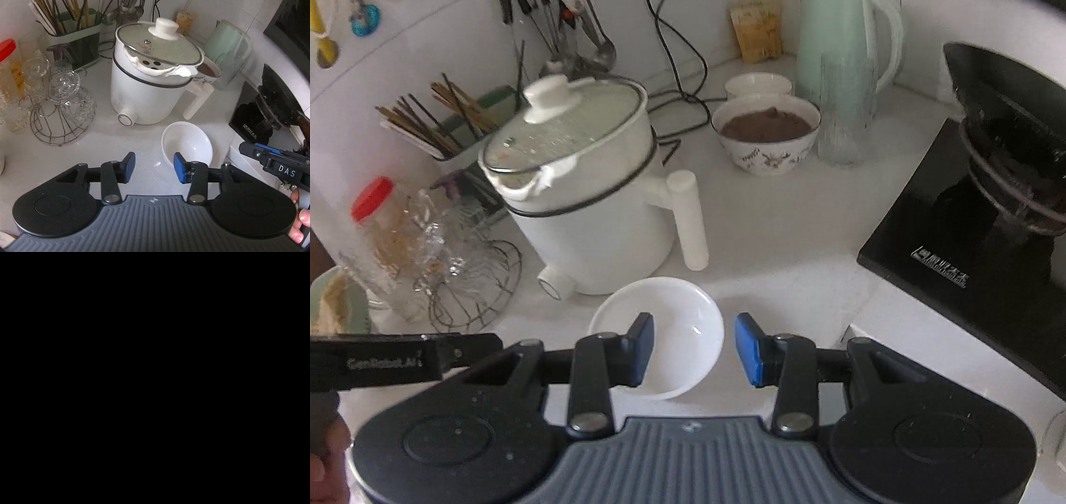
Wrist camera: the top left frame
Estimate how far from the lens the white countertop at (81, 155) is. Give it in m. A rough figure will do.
Depth: 0.27 m.
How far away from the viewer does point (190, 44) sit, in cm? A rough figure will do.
I'd estimate 27 cm.
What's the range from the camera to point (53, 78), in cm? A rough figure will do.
Close to 19 cm.
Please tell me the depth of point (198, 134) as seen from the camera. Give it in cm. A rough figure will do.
33 cm.
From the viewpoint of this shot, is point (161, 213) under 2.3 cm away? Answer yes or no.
no
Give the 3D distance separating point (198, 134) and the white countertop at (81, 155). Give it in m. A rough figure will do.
About 0.26 m apart.
